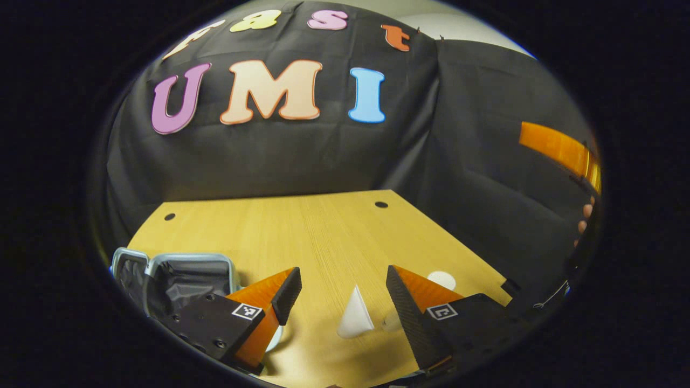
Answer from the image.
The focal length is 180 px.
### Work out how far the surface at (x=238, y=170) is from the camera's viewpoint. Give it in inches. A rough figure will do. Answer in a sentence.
From the viewpoint of this photo, the surface at (x=238, y=170) is 21 inches away.

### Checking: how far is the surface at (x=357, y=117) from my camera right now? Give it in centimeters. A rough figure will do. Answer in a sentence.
From where the picture was taken, the surface at (x=357, y=117) is about 61 centimeters away.

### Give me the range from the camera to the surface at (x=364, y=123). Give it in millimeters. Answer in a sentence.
The surface at (x=364, y=123) is at a depth of 631 millimeters.

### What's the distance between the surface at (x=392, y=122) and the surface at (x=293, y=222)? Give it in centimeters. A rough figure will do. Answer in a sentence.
A straight line from the surface at (x=392, y=122) to the surface at (x=293, y=222) would be 61 centimeters long.

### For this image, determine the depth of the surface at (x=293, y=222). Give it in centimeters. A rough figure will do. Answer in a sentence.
From the viewpoint of this photo, the surface at (x=293, y=222) is 50 centimeters away.

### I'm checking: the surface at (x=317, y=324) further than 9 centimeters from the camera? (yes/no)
Yes

